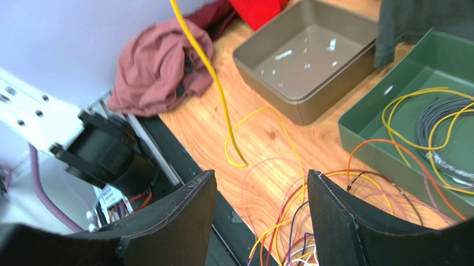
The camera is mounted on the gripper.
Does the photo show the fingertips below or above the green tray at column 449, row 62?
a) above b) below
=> b
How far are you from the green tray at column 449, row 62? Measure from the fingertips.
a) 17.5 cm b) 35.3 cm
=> b
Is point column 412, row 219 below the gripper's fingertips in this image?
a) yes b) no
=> a
